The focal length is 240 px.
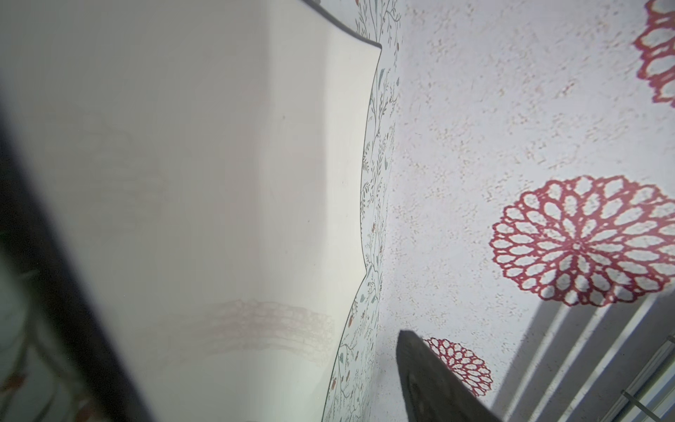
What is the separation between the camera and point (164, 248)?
8.6cm

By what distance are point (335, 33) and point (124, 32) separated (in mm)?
137

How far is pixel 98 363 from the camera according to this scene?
2.87 inches

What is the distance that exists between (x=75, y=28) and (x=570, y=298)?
0.600m

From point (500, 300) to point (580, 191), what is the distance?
0.216 meters

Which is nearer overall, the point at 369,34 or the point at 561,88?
the point at 369,34

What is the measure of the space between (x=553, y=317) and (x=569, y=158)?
262mm

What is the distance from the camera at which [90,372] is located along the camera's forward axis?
0.234 ft

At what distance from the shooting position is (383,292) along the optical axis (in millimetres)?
568

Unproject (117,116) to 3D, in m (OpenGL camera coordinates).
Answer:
(-0.056, 0.024, -0.066)

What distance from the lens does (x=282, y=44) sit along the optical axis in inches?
4.64

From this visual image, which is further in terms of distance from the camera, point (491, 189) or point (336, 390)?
point (491, 189)

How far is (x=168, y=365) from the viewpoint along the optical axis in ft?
0.311

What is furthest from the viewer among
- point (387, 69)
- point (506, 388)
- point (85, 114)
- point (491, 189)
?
point (506, 388)

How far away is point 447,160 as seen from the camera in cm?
39.3

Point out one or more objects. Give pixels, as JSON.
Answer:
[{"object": "plate", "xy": [219, 183]}]

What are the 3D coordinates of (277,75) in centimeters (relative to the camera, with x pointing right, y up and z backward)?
(-2.0, 6.3, -11.9)

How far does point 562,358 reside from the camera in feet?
1.399
